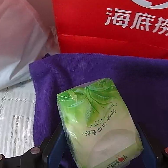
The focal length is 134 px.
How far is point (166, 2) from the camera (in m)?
0.119
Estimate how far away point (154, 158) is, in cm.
7.1
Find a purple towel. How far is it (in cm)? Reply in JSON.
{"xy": [158, 91], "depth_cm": 20.7}
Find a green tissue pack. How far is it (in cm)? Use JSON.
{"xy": [98, 128], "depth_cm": 10.0}
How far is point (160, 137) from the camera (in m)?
0.173
